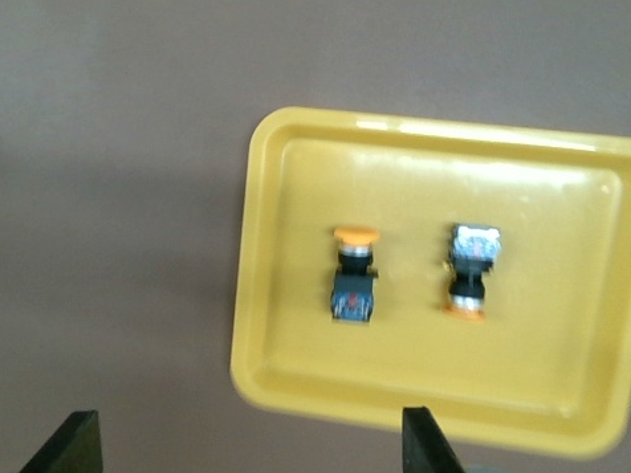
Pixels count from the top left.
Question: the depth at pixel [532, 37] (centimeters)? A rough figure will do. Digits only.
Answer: 42

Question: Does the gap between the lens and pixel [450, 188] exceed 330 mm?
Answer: yes

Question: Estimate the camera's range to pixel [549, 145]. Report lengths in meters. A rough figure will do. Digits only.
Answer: 0.41

